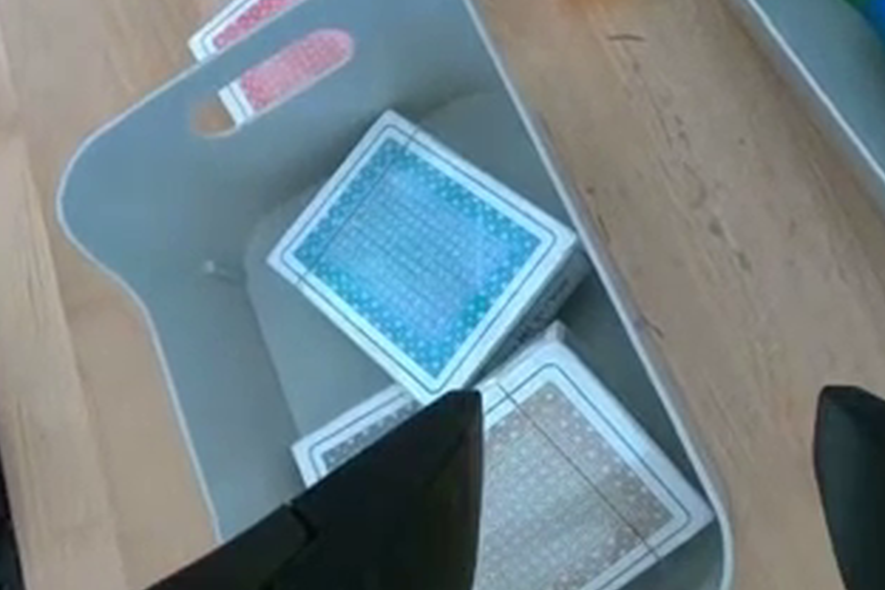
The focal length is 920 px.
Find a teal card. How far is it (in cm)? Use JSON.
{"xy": [424, 262], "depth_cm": 28.2}
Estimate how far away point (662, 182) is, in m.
0.30
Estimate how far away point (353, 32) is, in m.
0.27
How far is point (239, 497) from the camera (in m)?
0.28
